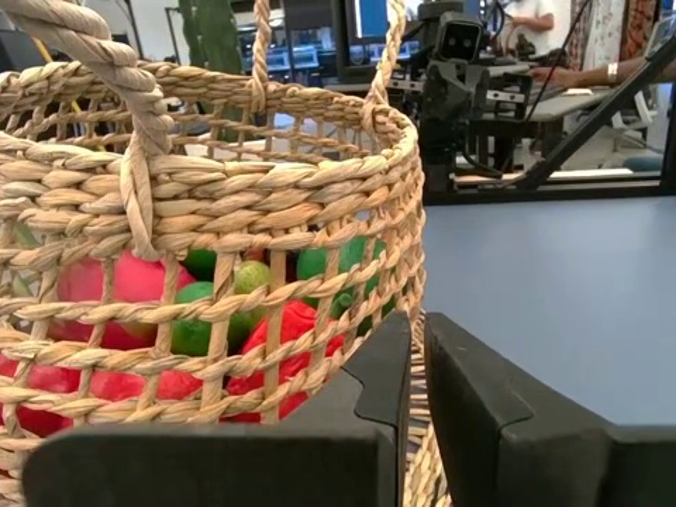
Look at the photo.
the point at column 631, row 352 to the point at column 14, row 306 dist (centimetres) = 38.7
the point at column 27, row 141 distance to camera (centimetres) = 17.3
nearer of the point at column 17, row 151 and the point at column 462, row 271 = point at column 17, row 151
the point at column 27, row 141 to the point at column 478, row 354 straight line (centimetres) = 17.6
